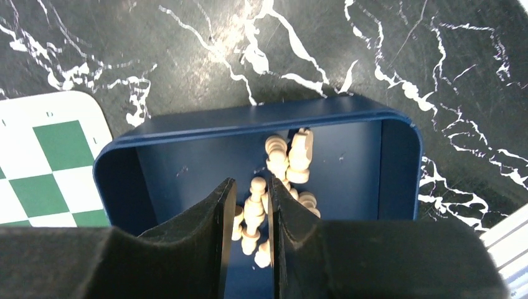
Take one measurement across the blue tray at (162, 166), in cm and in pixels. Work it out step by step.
Real size ~ 17.8 cm
Edge pixels: (93, 173), (421, 155)
Size in the image = sqrt((421 - 93)**2 + (173 - 155)**2) = 328 px
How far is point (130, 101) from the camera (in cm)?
19.1
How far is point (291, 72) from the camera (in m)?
0.186
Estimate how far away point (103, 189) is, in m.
0.153
